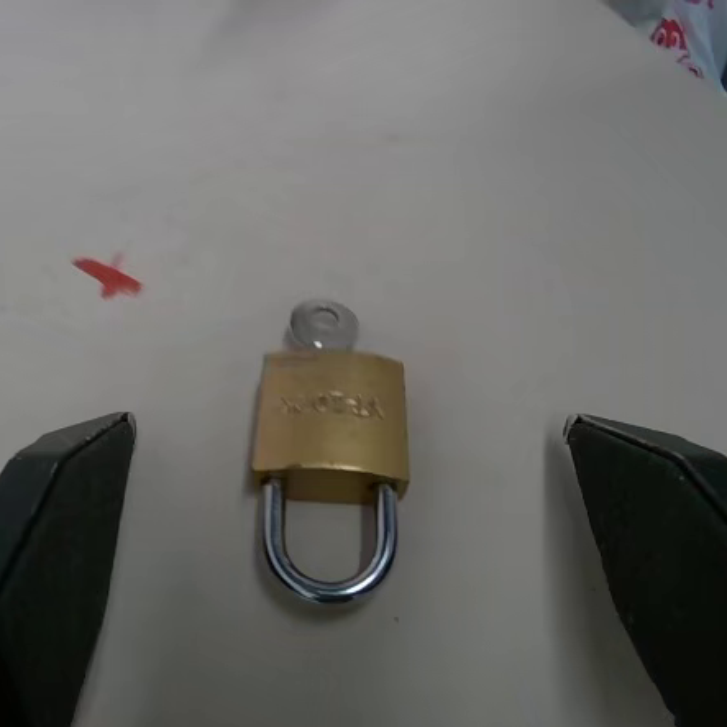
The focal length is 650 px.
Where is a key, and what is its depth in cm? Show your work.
Location: (322, 322)
Opposite edges: (289, 324), (356, 324)
Size in the image = 356 − 289 = 67 px
Physical size ≈ 1.2 cm
Distance = focal length × physical size / size in the image = 650 × 1.2 / 67 = 11.6 cm
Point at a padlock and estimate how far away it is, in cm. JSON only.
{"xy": [327, 430], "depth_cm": 9.4}
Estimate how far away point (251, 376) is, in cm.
11.4
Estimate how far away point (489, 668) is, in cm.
8.7
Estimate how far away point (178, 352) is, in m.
0.117
